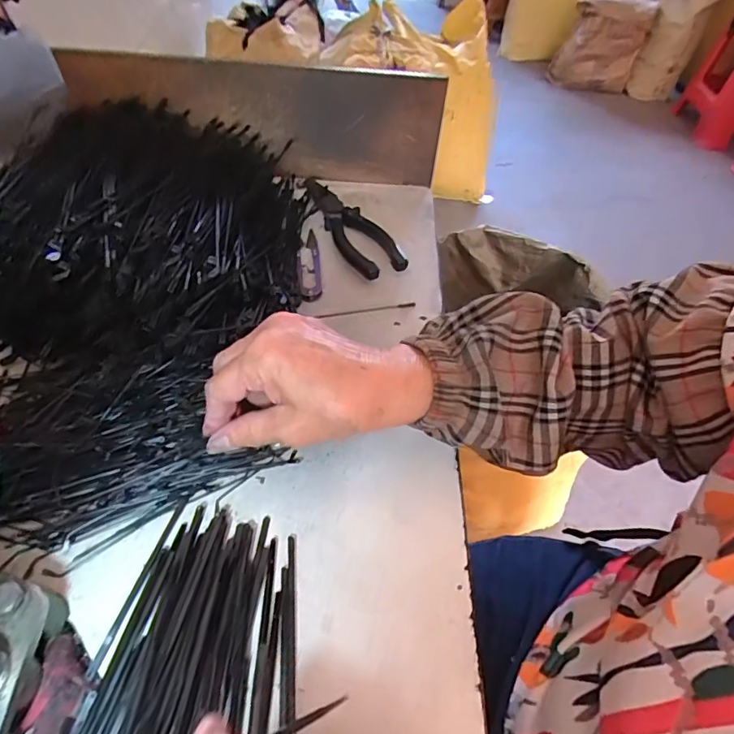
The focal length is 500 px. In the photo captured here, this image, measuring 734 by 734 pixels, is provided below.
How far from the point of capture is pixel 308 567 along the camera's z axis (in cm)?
29.0

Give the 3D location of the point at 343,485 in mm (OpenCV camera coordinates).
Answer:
(-15, 76, 324)

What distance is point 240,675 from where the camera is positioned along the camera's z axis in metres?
0.255

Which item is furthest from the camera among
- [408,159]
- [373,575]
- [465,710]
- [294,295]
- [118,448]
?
[408,159]

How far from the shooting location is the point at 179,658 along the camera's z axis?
9.96 inches

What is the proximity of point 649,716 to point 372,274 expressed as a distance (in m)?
0.344

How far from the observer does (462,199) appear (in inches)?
77.15

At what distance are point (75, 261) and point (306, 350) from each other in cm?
20.0

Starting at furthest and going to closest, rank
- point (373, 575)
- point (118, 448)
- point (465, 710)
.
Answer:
1. point (118, 448)
2. point (373, 575)
3. point (465, 710)

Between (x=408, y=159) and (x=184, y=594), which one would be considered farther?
(x=408, y=159)

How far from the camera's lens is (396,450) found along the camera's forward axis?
34.1cm

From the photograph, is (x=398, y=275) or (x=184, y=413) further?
(x=398, y=275)

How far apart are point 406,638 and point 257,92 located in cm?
51.0

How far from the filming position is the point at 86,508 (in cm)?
30.4

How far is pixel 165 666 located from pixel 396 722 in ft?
0.387

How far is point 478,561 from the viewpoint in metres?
0.440

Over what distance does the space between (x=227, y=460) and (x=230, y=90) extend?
393 mm

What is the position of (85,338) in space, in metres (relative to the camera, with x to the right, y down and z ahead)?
(-0.203, -0.020, 0.361)

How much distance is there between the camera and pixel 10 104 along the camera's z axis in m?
0.463

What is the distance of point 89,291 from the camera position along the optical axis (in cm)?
35.4

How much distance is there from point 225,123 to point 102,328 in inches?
11.59

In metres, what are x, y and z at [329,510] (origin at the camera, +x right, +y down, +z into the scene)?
(-0.024, 0.090, 0.314)

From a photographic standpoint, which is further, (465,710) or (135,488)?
(135,488)
